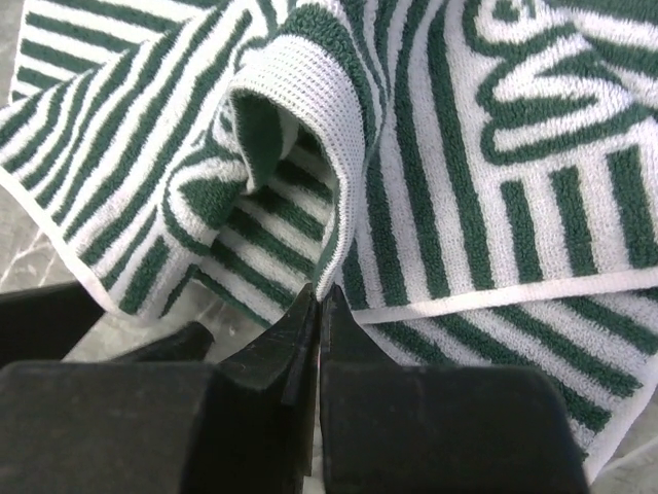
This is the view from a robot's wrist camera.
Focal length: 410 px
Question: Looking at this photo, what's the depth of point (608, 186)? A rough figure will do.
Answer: Point (608, 186) sits about 12 centimetres away.

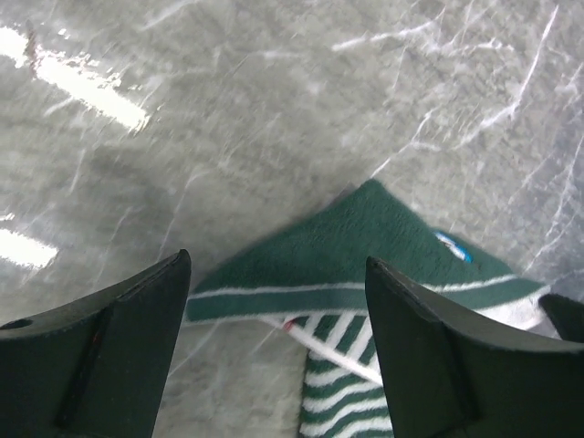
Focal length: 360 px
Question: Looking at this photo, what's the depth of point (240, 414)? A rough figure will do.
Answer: Point (240, 414) sits about 22 centimetres away.

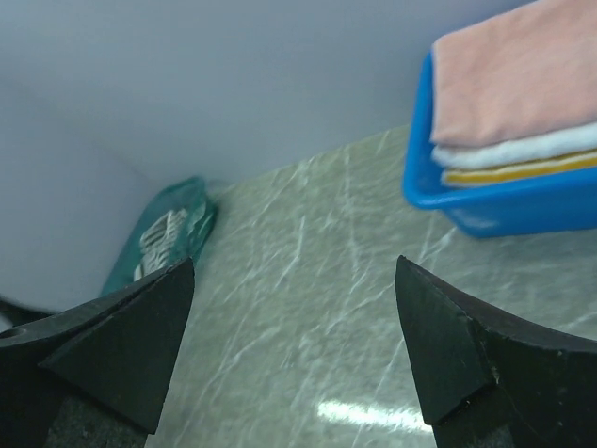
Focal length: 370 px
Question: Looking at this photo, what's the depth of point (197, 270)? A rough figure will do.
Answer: Point (197, 270) sits about 84 centimetres away.

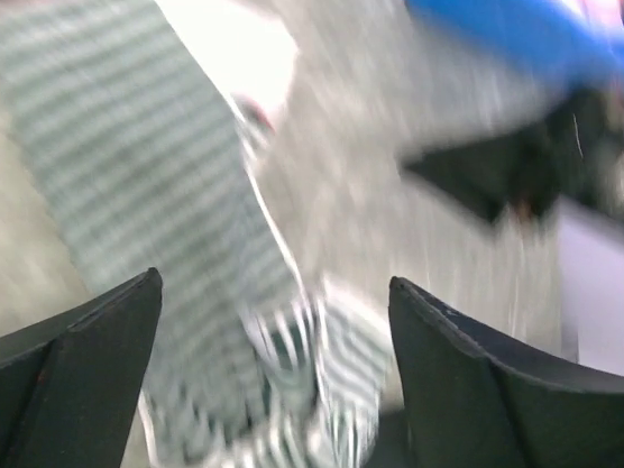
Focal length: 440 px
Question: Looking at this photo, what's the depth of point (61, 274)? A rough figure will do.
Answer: Point (61, 274) sits about 28 centimetres away.

